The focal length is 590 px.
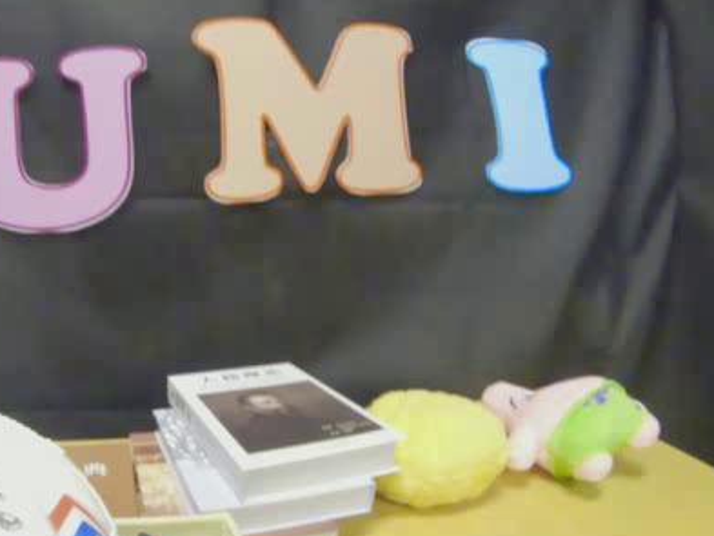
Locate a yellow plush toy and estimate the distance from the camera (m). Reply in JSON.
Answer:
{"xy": [436, 447], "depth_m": 0.616}

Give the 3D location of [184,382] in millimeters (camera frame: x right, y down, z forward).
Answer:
(-206, 160, 690)

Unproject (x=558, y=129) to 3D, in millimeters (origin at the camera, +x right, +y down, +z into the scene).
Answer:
(435, -315, 1150)

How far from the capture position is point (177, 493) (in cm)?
52.2

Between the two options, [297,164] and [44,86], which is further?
[297,164]

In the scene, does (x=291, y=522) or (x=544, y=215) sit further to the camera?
(x=544, y=215)

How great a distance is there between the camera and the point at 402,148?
41.37 inches

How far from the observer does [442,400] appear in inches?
27.21

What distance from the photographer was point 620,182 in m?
1.20

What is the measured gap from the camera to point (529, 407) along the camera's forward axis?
0.78 m

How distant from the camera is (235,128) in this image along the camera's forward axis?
0.94m

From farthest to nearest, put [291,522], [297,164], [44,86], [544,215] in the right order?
[544,215] > [297,164] > [44,86] > [291,522]

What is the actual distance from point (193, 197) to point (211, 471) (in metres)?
0.55

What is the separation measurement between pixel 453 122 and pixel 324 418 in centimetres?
71.7

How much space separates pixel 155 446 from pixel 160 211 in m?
0.44

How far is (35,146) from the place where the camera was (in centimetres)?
81.5

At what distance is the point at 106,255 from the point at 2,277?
0.17 m

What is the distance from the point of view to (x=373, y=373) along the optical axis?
1.08 metres
